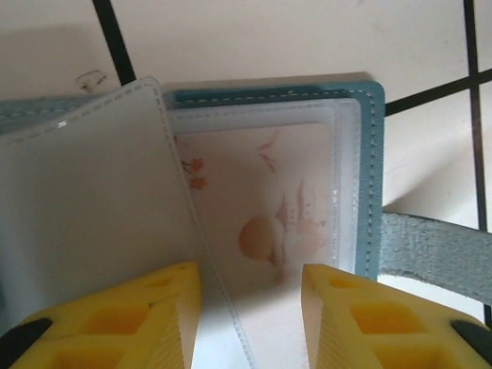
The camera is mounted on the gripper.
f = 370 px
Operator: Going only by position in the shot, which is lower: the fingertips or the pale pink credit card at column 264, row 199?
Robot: The fingertips.
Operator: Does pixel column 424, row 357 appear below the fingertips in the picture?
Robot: Yes.
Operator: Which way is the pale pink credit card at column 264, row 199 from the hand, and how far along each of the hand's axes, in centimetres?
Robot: Right 0.4 cm; up 1.7 cm; forward 1.2 cm.
